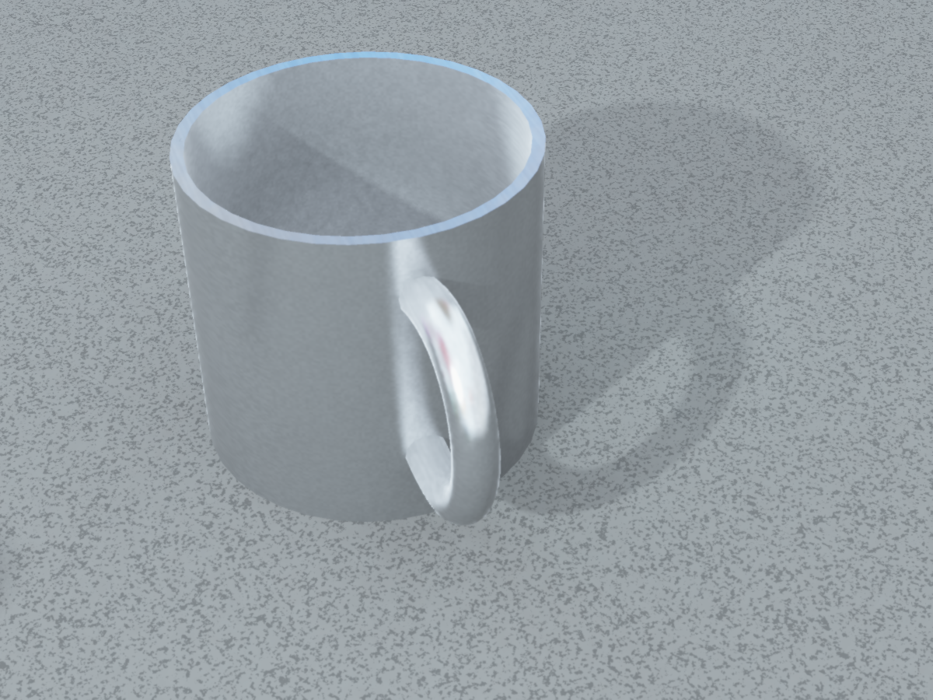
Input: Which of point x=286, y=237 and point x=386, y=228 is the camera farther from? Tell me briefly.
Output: Point x=386, y=228 is deeper.
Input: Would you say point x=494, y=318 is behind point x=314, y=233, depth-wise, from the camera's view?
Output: no
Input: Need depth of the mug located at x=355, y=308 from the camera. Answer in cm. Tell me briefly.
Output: Maybe 32.5 centimetres.
